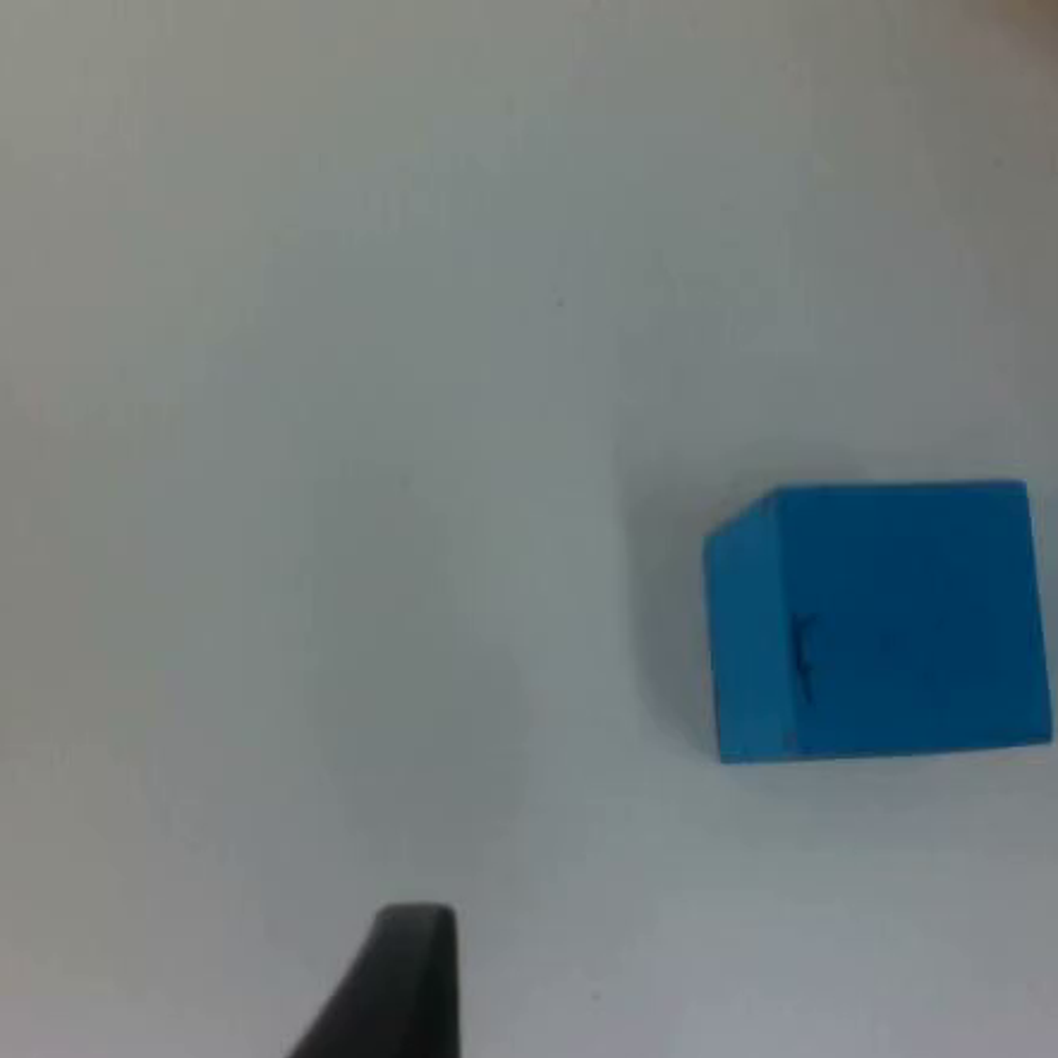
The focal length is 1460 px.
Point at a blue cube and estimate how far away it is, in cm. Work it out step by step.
Pixel: (879, 618)
Edge pixels: (706, 631), (1040, 607)
Size in pixels = √((1040 - 706)² + (631 - 607)²) = 335 px
Physical size ≈ 6.6 cm
Depth = focal length × physical size / size in pixels = 1460 × 6.6 / 335 = 28.8 cm
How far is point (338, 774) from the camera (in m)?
0.298
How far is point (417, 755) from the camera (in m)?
0.301
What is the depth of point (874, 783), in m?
0.312
